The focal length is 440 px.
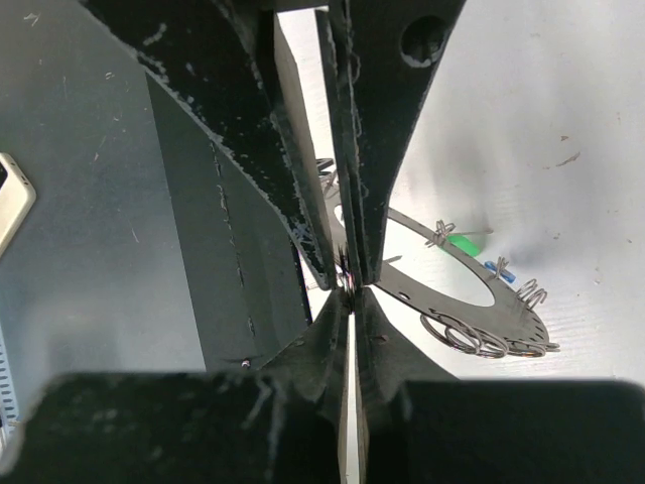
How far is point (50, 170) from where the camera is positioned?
54.0cm

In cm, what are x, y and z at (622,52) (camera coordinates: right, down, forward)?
(20.6, -13.0, 28.2)

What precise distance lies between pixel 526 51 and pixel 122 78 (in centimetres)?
40.3

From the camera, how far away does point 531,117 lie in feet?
1.014

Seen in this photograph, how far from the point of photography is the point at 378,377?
0.245ft

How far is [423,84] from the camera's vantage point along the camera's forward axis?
75 millimetres

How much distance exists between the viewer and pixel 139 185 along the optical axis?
47.9 cm

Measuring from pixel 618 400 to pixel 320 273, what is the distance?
0.314 ft

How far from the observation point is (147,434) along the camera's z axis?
0.103 ft

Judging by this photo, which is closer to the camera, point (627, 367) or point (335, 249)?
point (335, 249)

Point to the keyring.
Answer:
(523, 321)

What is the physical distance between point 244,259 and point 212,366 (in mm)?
119

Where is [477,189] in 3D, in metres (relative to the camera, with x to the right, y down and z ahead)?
(0.120, -0.041, 0.329)

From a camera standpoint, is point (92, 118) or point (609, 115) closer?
point (609, 115)

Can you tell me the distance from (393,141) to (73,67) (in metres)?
0.548

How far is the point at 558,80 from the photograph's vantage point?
30.0 cm

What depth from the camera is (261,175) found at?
0.092 m

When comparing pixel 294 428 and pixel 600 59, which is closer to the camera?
pixel 294 428
